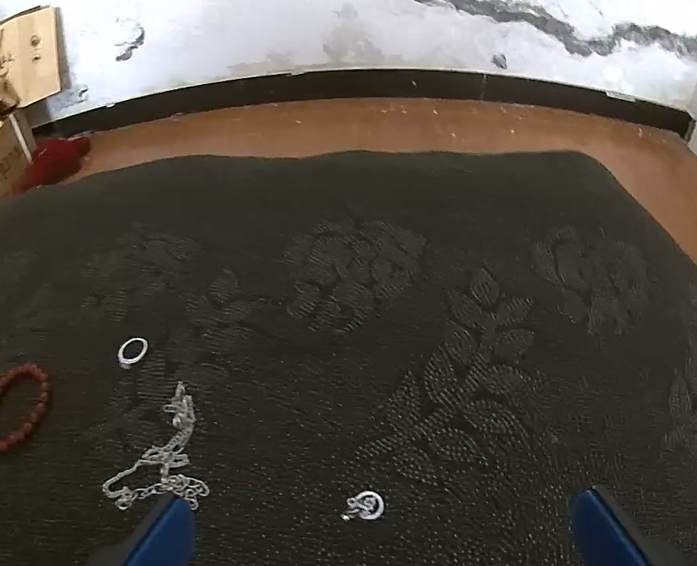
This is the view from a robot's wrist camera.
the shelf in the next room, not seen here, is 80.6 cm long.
Measure how far point (447, 298) and point (201, 140) are from each other. (Unit: cm) Use a full sentence. The Euclidean distance from point (447, 298) to point (201, 140) measures 130.9 cm.
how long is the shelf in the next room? 80.6 cm
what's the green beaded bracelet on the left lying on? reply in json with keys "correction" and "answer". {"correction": "the beaded bracelet is red, not green", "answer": "a dark patterned cloth surface"}
Tell me the distance between the dark counter at (384, 325) and point (644, 151). (Unit: cm) Use a full sentence. The actual distance between the dark counter at (384, 325) and point (644, 151) is close to 146.0 cm.
Where along the depth axis is the dark counter at (384, 325), counting from the camera (cm)? Use a full sentence. The estimated depth of the dark counter at (384, 325) from the camera is 26.4 cm.
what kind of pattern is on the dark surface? flowers and leaves
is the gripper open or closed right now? the gripper is open, with its two blue fingers spread wide apart.
